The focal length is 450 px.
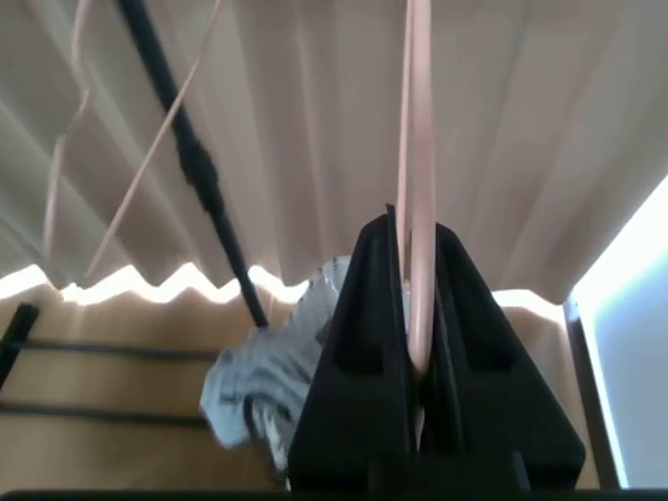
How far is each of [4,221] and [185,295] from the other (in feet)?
1.217

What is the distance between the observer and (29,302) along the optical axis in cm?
110.5

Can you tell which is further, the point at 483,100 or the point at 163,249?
the point at 163,249

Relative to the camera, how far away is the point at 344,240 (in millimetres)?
1022

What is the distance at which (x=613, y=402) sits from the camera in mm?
892

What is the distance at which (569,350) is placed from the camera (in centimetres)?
106.8

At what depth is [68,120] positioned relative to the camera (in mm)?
732

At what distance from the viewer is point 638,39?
59.3 cm

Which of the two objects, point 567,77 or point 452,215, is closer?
point 567,77

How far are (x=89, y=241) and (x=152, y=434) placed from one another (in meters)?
0.416

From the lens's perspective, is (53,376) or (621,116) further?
(53,376)

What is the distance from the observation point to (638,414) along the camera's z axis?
2.663 feet

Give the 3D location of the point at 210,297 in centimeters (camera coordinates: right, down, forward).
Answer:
(-28.5, 10.9, 108.6)

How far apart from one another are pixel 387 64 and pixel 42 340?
95.5cm

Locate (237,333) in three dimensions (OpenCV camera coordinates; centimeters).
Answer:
(-21.4, 18.6, 103.9)

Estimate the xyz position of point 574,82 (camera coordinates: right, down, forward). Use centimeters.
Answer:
(37.3, -26.1, 66.6)

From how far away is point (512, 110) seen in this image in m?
0.729

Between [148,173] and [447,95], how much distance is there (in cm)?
52.7

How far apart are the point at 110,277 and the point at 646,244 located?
45.87 inches

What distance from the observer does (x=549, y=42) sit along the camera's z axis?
62.1 centimetres

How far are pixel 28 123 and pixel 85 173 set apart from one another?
12.4 centimetres
